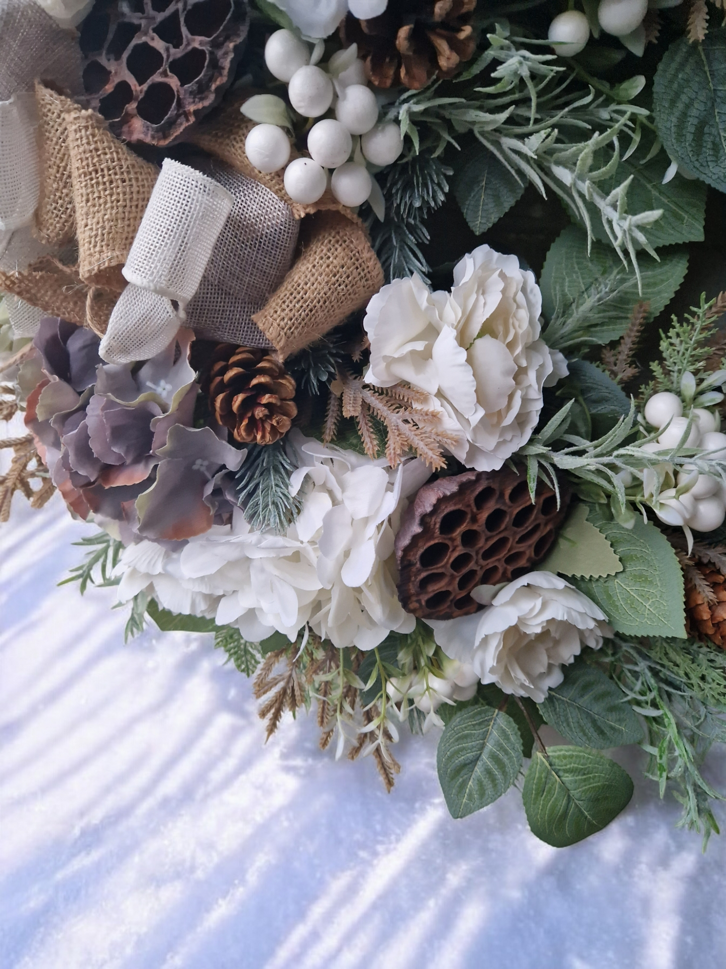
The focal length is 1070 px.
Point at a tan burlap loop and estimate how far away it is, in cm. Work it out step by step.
Location: (105, 197)
Edges: (94, 111), (115, 291)
Size in the image = √((115 − 94)² + (291 − 111)²) = 181 px
Actual size ≈ 7.3 cm
Depth = focal length × actual size / size in the image = 1070 × 7.3 / 181 = 43.2 cm
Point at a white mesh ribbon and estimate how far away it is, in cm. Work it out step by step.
Location: (167, 263)
Edges: (126, 361), (201, 173)
Size in the image = √((201 − 126)² + (361 − 173)²) = 202 px
Actual size ≈ 8.0 cm
Depth = focal length × actual size / size in the image = 1070 × 8.0 / 202 = 42.4 cm
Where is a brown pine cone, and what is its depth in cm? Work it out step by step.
Location: (250, 393)
Edges: (218, 344), (279, 439)
Size in the image = √((279 − 218)² + (439 − 344)²) = 113 px
Actual size ≈ 5.0 cm
Depth = focal length × actual size / size in the image = 1070 × 5.0 / 113 = 47.3 cm
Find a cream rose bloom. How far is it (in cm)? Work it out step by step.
Location: (469, 352)
Edges: (414, 274), (525, 443)
Size in the image = √((525 − 414)² + (443 − 274)²) = 202 px
Actual size ≈ 8.6 cm
Depth = focal length × actual size / size in the image = 1070 × 8.6 / 202 = 45.6 cm
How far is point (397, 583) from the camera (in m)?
0.493
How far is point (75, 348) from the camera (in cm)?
51.0
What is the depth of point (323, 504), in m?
0.482
